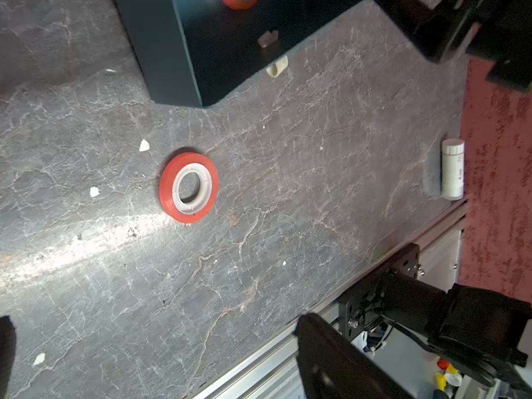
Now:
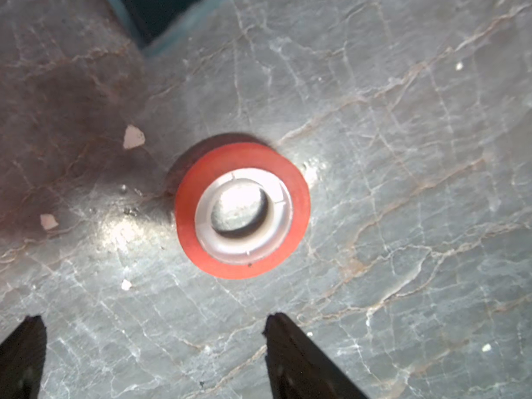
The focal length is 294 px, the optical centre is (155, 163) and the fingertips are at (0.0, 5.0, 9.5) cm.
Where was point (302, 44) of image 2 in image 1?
[213, 110]
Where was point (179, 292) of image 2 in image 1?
[157, 236]
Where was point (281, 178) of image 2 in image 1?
[208, 169]
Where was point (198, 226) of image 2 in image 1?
[173, 193]
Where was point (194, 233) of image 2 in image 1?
[171, 197]
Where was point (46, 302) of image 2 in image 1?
[83, 247]
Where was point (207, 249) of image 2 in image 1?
[176, 206]
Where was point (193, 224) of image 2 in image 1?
[171, 192]
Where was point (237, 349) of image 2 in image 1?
[183, 274]
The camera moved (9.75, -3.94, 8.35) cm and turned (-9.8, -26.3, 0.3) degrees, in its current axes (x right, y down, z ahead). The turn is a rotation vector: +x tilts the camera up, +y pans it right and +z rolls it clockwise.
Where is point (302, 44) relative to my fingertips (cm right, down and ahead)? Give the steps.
Match in image 1: (213, 110)
Lens distortion: small
With the camera's turn undone = (213, 110) rotated by (9.8, 26.3, -0.3) degrees = (389, 34)
Parallax in x = 389 - 302 = 87 px
Pixels from centre = 389 - 155 = 234 px
Depth = (focal length * move right - pixels from centre * move ahead) / parallax = (294 * 9.75 - 234 * 8.35) / 87 = (2866.5 - 1953.9) / 87 = 912.6 / 87 = 10.5 cm
Right of the camera ~ 5.2 cm
Down from the camera ~ -4.0 cm
From the fingertips = (right, down, depth) - fingertips = (5.2, -4.0, 10.5) - (0.0, 5.0, 9.5) = (5.2, -9.0, 1.0) cm
Is that point where the fingertips would close? no
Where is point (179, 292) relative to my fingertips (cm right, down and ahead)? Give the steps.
Match in image 1: (157, 236)
Lens distortion: small
With the camera's turn undone = (157, 236) rotated by (9.8, 26.3, -0.3) degrees = (301, 188)
Parallax in x = 301 - 179 = 122 px
Pixels from centre = 301 - 155 = 146 px
Depth = (focal length * move right - pixels from centre * move ahead) / parallax = (294 * 9.75 - 146 * 8.35) / 122 = (2866.5 - 1219.1) / 122 = 1647.4 / 122 = 13.5 cm
Right of the camera ~ 1.1 cm
Down from the camera ~ 5.5 cm
From the fingertips = (right, down, depth) - fingertips = (1.1, 5.5, 13.5) - (0.0, 5.0, 9.5) = (1.1, 0.5, 4.0) cm
Is that point where the fingertips would close? no
